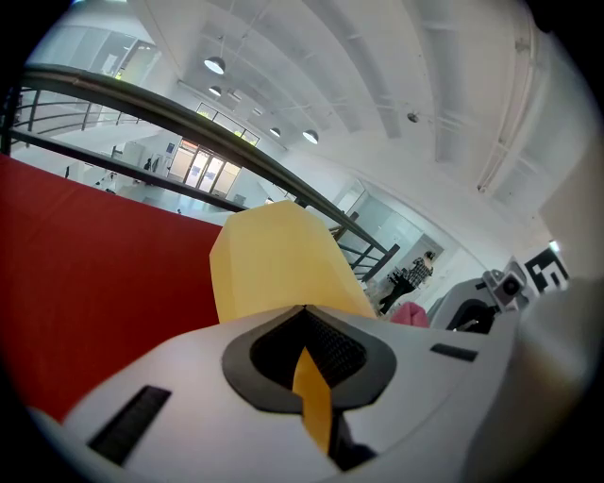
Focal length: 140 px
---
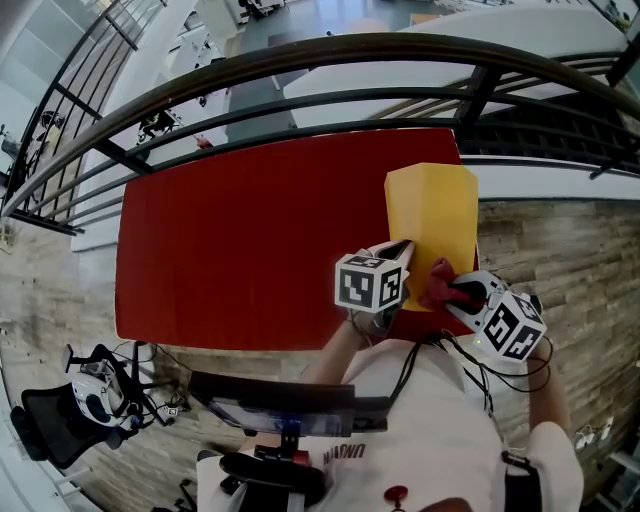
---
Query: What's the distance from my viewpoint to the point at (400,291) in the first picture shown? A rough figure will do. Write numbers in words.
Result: eight feet
